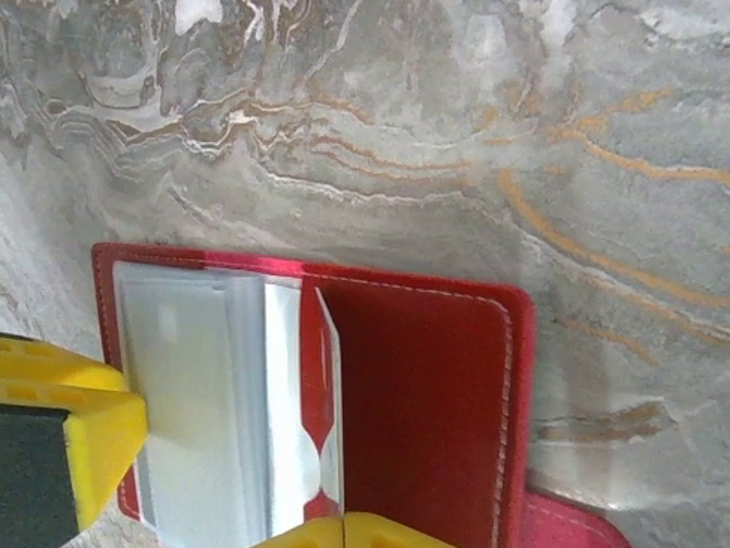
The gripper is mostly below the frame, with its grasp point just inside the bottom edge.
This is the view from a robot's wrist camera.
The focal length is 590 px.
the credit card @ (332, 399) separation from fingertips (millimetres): 43
